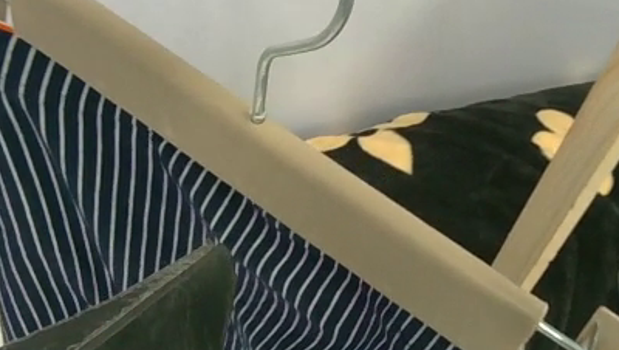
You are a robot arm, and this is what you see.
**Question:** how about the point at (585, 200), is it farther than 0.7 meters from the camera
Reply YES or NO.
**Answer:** NO.

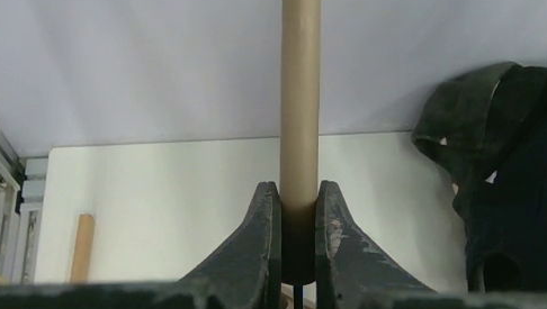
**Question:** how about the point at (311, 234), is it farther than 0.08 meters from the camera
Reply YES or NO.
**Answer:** YES.

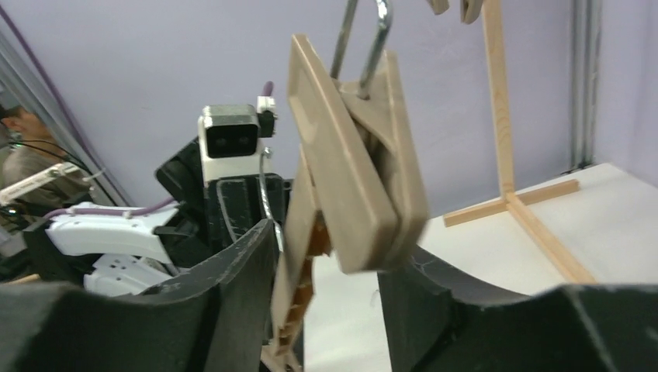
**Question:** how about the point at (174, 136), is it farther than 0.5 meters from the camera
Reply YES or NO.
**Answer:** YES.

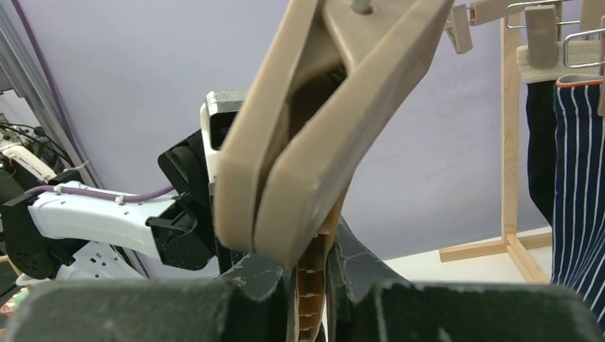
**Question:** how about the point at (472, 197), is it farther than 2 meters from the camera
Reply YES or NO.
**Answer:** NO.

